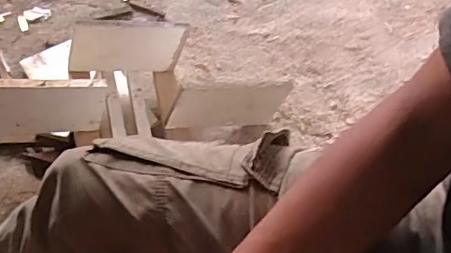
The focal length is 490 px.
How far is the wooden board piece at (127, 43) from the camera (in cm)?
107.9
